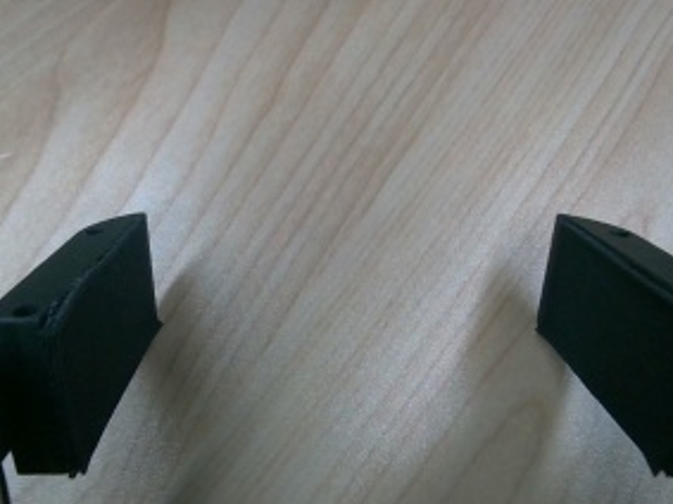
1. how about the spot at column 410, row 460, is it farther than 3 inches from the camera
yes
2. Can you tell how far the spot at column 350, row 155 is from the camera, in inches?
4.6
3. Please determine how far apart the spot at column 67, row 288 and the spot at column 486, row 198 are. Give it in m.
0.085
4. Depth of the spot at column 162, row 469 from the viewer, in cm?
9.3
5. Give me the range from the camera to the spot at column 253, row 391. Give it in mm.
98
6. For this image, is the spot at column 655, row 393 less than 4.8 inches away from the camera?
yes
